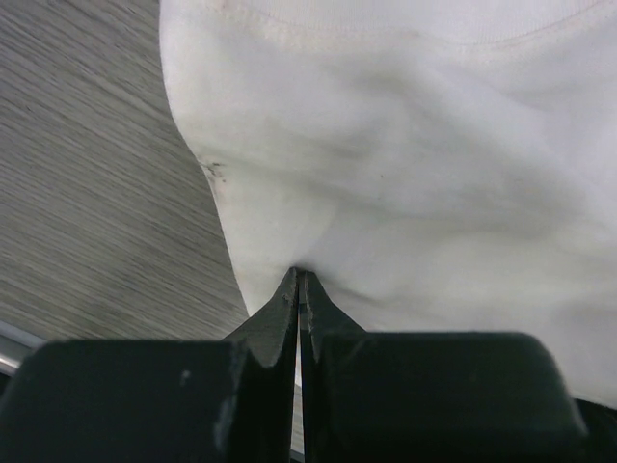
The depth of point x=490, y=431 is 3.0 centimetres.
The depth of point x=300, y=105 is 12.2 centimetres.
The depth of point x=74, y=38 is 11.9 centimetres.
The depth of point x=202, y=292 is 15.7 centimetres.
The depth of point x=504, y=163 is 12.5 centimetres.
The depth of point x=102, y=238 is 14.8 centimetres.
